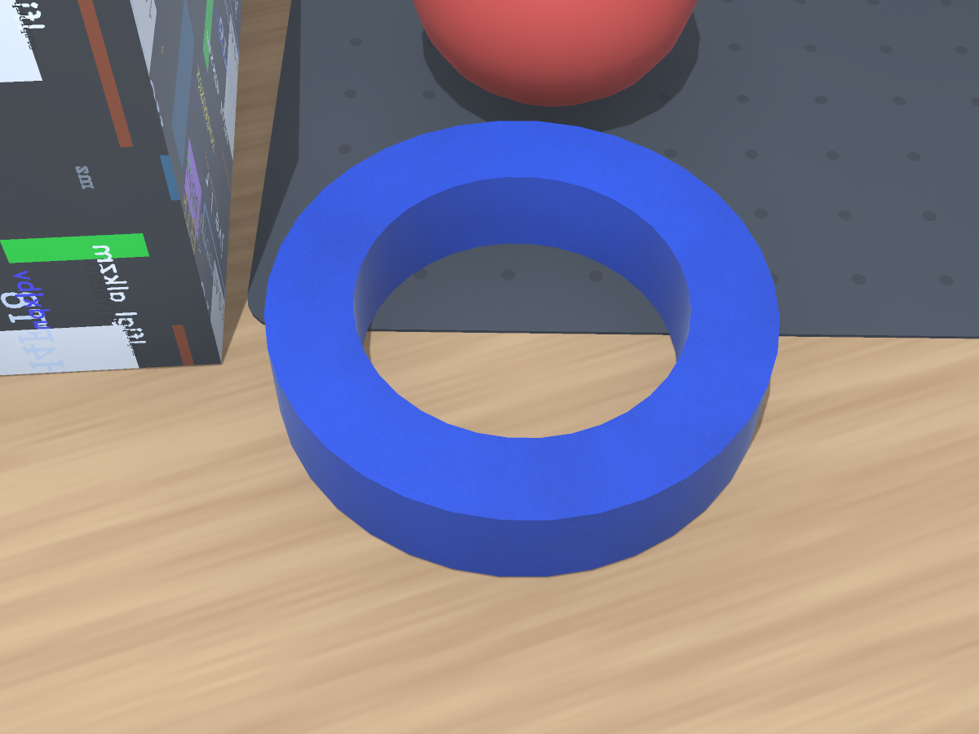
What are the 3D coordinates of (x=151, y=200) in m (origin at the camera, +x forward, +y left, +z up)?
(0.271, 0.069, 0.034)

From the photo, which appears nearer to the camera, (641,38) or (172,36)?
(172,36)

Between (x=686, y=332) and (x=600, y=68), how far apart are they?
7.6 centimetres

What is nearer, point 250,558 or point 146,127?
point 146,127

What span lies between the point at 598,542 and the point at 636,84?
15.6 cm

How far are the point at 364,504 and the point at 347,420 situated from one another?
18 mm

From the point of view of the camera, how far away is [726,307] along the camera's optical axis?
0.976ft

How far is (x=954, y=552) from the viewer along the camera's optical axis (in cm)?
28.9

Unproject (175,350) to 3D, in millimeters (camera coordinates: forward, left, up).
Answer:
(311, 74, 4)

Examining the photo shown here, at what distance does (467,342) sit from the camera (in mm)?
322

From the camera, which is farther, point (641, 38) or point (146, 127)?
point (641, 38)

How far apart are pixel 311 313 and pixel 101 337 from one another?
0.167 feet

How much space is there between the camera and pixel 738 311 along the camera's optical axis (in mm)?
297

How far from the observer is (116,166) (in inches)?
10.34

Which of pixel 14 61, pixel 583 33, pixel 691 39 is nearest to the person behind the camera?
pixel 14 61

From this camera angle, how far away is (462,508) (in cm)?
26.5

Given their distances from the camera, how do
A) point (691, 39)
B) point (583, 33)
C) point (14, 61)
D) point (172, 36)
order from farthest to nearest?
1. point (691, 39)
2. point (583, 33)
3. point (172, 36)
4. point (14, 61)

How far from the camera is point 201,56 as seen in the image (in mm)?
310

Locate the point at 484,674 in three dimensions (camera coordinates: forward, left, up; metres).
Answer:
(0.271, 0.001, -0.063)

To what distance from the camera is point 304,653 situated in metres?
0.27

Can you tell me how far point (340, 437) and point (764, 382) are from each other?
0.299ft

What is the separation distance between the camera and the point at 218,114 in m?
0.33
